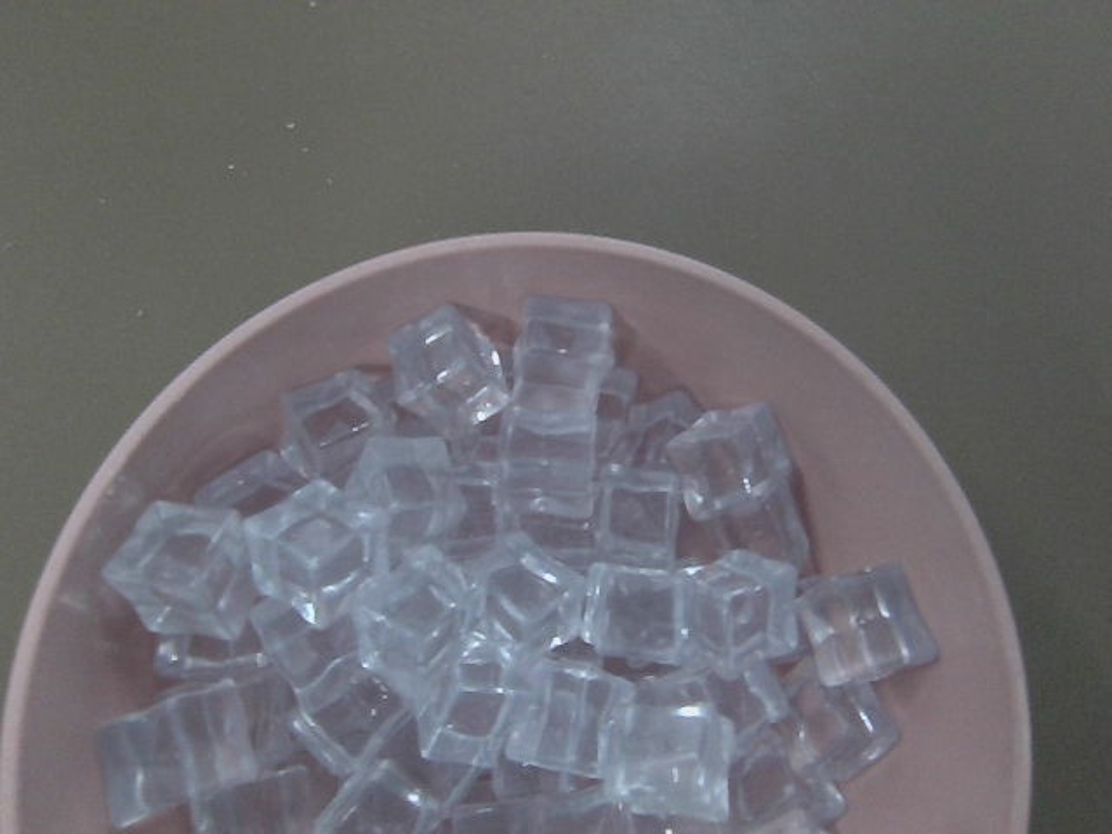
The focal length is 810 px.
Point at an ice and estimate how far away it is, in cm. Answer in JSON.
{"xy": [179, 569], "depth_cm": 17.9}
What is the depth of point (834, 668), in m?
0.207
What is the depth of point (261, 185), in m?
0.284
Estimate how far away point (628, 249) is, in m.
0.185
